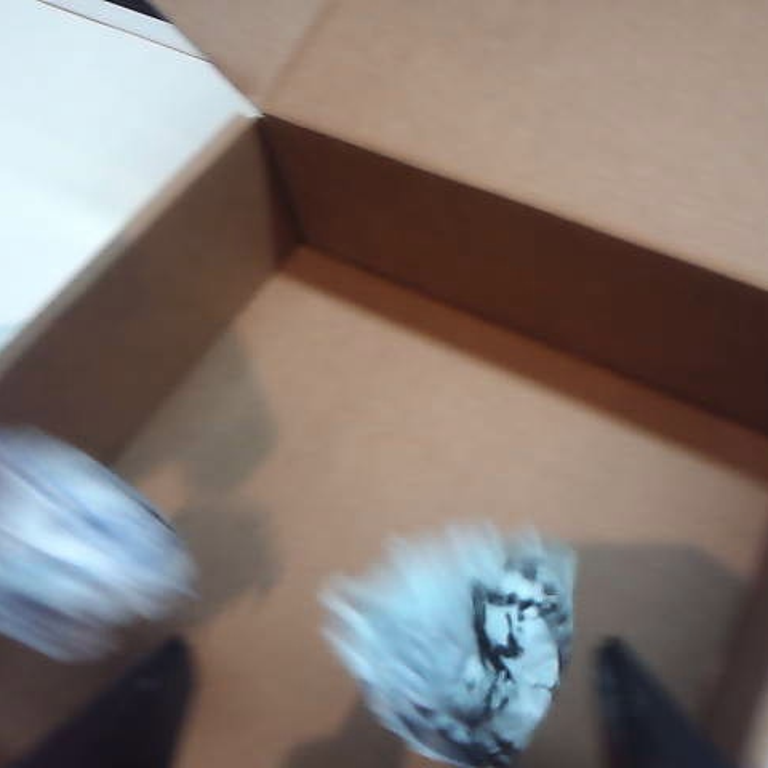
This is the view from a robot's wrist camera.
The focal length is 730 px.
[request] Should the end effector go left or right so it's aligned with the box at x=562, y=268?
[reply] right
[request] How much reach is still needed along the approach axis to get level with the box? Give it in inches.
[reply] 5.5 in
